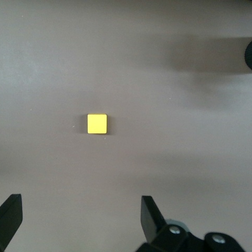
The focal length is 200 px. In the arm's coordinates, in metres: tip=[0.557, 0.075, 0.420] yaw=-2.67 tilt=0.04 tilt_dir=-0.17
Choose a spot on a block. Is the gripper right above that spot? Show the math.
Block: at (97, 123)
Going straight down, the gripper lands at: (96, 133)
Error right in the image ≈ 0.004 m
Error up in the image ≈ 0.034 m
Image right, in the arm's axes = (cos(yaw), sin(yaw)) = (cos(-2.67), sin(-2.67)) = (-0.891, -0.454)
Image up, in the arm's axes = (-sin(yaw), cos(yaw)) = (0.454, -0.891)
Move = error right × image right + error up × image up = 0.004 × (-0.891, -0.454) + 0.034 × (0.454, -0.891) = (0.012, -0.032) m
Goal = tip + move = (0.557, 0.075) + (0.012, -0.032) = (0.569, 0.043) m
Distance to move = √(0.012² + (-0.032)²) = 0.034 m
Lined up (within 0.02 m)? 0.034 ≥ 0.02, so no
